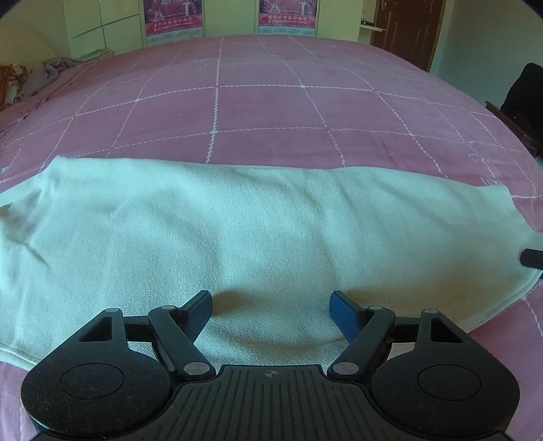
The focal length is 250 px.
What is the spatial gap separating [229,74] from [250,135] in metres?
0.197

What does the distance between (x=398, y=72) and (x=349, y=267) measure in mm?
594

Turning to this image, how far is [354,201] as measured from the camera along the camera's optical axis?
21.7 centimetres

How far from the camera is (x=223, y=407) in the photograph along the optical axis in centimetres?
4.7

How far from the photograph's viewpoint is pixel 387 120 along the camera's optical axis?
33.2cm

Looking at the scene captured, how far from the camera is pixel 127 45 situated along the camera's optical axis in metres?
1.164

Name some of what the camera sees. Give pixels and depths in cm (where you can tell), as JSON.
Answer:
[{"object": "grey cloth", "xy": [47, 73]}, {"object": "pink checked bedspread", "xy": [271, 112], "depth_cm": 31.9}, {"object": "chair", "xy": [523, 101]}, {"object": "brown door", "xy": [407, 30]}]

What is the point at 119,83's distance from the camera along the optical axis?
40.8 cm

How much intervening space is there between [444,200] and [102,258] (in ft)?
1.084

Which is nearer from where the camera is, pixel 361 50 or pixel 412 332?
pixel 412 332

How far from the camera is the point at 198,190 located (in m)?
0.215

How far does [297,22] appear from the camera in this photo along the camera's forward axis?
129.7 cm

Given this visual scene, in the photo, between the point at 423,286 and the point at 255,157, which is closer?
the point at 423,286

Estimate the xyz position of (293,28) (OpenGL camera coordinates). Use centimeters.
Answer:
(14.5, 142.7, -133.0)

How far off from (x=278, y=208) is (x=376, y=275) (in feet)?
0.308

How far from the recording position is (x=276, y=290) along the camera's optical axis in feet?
0.562

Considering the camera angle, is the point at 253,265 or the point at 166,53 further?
the point at 166,53

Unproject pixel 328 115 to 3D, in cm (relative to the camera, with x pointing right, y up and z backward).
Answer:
(7.7, 16.8, -32.4)
